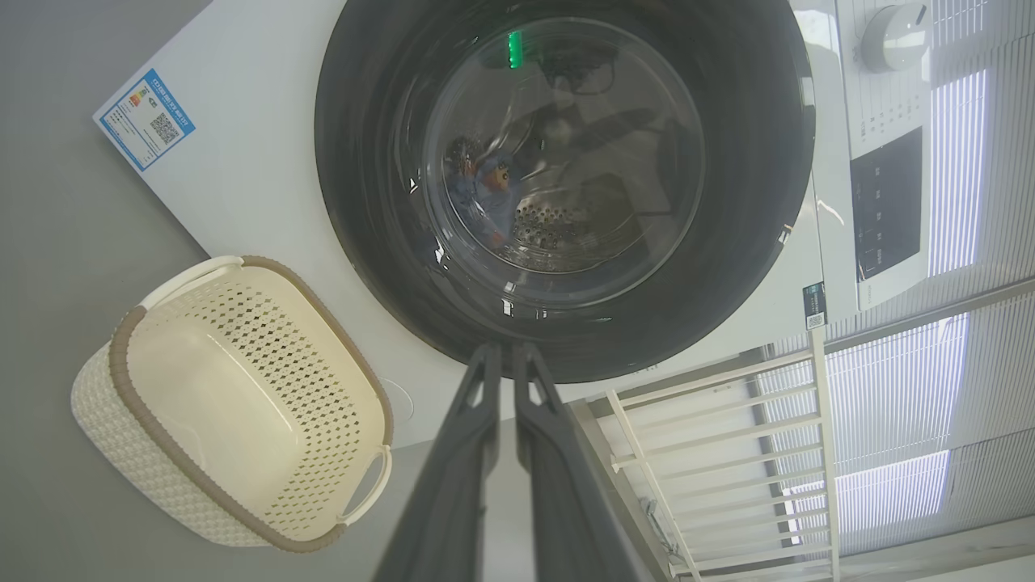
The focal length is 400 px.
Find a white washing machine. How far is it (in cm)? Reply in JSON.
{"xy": [530, 170], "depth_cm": 44.1}
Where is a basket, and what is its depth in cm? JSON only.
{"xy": [231, 409], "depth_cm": 49.1}
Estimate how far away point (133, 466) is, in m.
0.330
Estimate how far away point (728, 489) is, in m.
1.778
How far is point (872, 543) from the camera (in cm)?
193.4
